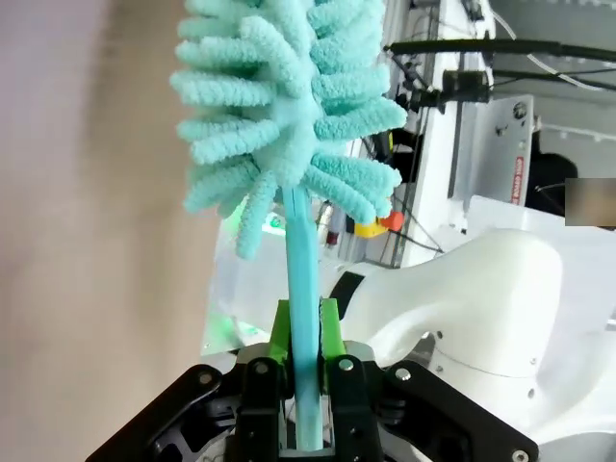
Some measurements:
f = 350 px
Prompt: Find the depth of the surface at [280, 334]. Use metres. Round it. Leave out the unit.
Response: 0.12

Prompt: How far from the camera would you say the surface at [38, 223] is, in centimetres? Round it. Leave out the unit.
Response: 17

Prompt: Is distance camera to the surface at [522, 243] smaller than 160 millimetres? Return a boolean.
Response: false

